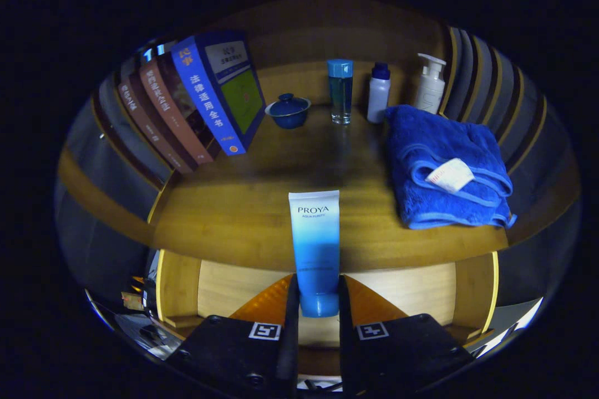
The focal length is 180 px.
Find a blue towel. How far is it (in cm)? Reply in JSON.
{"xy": [430, 139], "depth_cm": 15.3}
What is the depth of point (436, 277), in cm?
24.4
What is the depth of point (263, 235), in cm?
19.5
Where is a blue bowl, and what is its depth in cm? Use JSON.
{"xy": [290, 121], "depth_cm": 26.7}
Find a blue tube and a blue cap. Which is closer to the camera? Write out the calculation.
Blue tube: pixel (314, 205), depth ~ 12.1 cm
Blue cap: pixel (341, 72), depth ~ 17.4 cm
Compare the depths: 12.1 < 17.4
Answer: blue tube
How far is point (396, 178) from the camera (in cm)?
19.3
